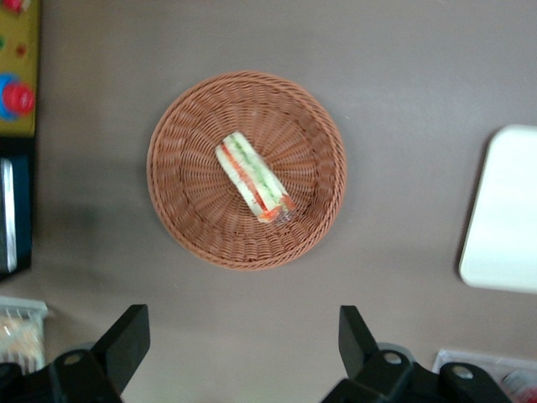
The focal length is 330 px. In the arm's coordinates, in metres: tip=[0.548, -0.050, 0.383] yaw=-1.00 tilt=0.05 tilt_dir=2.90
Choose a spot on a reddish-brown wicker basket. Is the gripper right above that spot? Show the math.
Reddish-brown wicker basket: pixel (286, 125)
Where the gripper would land: (267, 206)
Error right in the image ≈ 0.028 m
Error up in the image ≈ 0.105 m
Image right, in the arm's axes = (cos(yaw), sin(yaw)) = (cos(-1.00), sin(-1.00)) = (0.540, -0.841)
Image up, in the arm's axes = (-sin(yaw), cos(yaw)) = (0.841, 0.540)
Move = error right · image right + error up · image up = 0.028 · (0.540, -0.841) + 0.105 · (0.841, 0.540) = (0.103, 0.033) m
Goal = tip + move = (0.548, -0.050) + (0.103, 0.033) = (0.651, -0.017) m
Distance to move = √(0.103² + 0.033²) = 0.108 m
Lined up (within 0.02 m)? 0.108 ≥ 0.02, so no
